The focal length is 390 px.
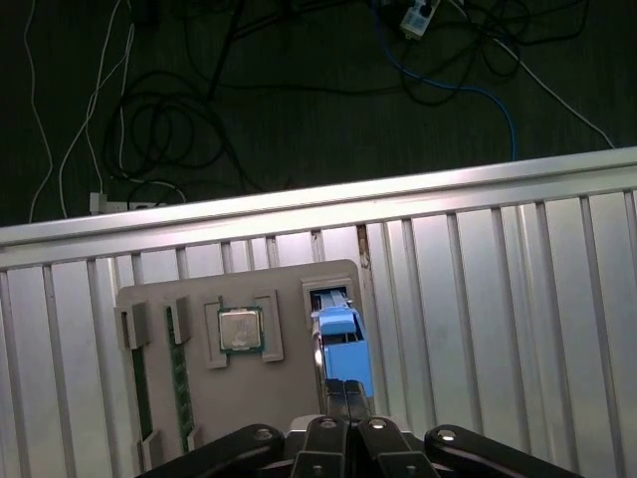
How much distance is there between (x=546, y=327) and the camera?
34.5cm

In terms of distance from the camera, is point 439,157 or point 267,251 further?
point 439,157

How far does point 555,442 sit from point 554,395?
0.134ft

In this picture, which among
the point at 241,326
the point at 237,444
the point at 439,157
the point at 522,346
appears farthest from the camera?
the point at 439,157

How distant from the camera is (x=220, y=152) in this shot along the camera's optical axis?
119.3 centimetres

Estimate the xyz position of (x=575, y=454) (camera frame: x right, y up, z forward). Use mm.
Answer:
(226, -185, 343)

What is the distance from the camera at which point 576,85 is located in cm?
119.5

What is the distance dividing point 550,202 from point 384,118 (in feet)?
3.001

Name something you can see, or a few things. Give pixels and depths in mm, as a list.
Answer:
- thin green memory stick (180, 373): 320 mm
- disk (343, 334): 186 mm
- matt grey moulded tray (240, 278): 337 mm
- square silver processor (240, 330): 324 mm

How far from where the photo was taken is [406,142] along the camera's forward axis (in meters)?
1.192

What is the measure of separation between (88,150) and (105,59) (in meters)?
0.290

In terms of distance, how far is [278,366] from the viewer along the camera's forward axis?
1.095 ft

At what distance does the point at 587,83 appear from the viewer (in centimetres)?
119.5

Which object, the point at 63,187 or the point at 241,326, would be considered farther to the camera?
the point at 63,187

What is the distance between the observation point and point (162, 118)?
1200 mm

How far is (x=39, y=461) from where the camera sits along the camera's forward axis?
34.1cm

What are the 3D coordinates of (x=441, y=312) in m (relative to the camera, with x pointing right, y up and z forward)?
(0.108, -0.060, 0.345)

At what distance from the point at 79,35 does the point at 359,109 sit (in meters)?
0.905
